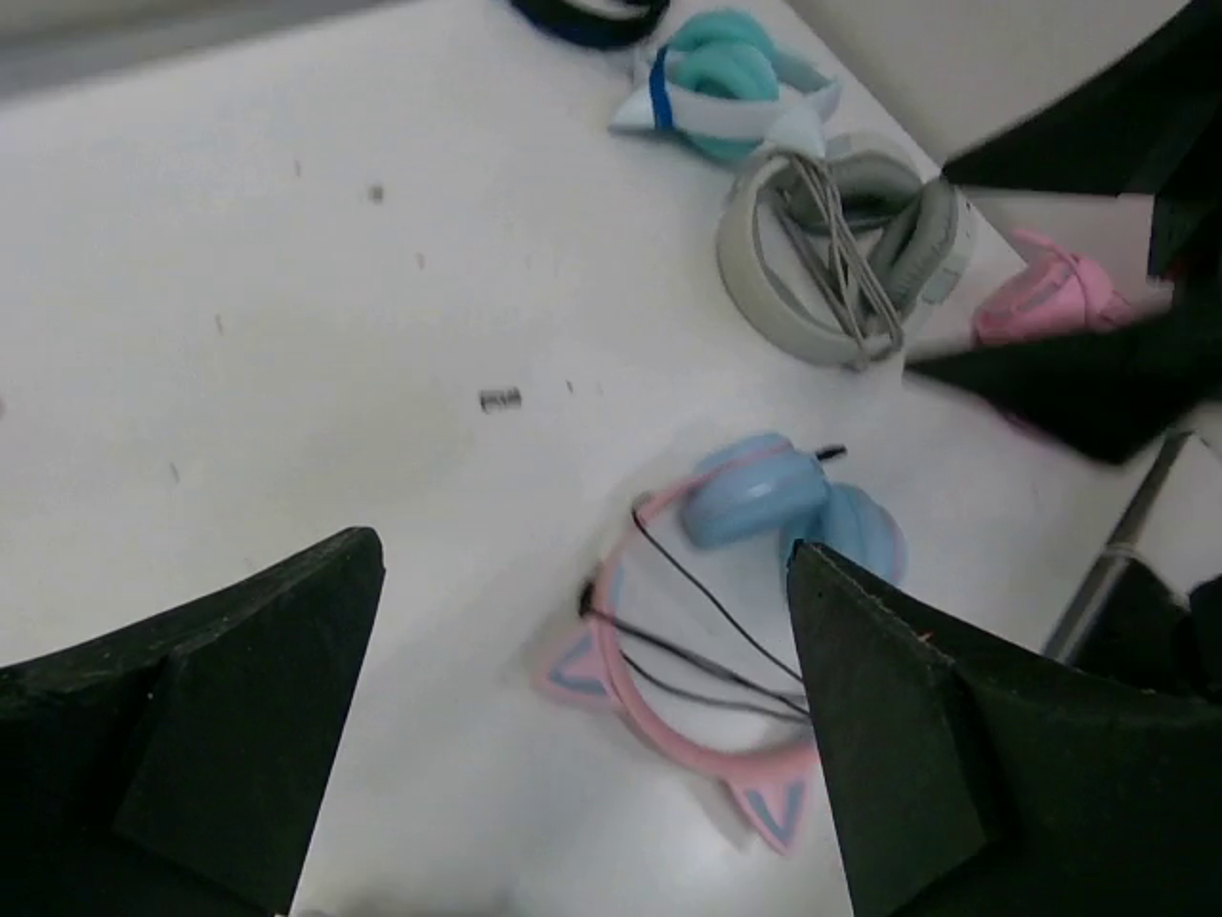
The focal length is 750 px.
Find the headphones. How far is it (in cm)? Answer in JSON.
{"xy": [711, 85], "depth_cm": 57.7}
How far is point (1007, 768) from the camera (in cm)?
6.7
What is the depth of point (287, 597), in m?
0.11
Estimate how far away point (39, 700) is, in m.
0.06
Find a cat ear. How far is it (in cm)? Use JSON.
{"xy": [575, 673], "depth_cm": 40.6}
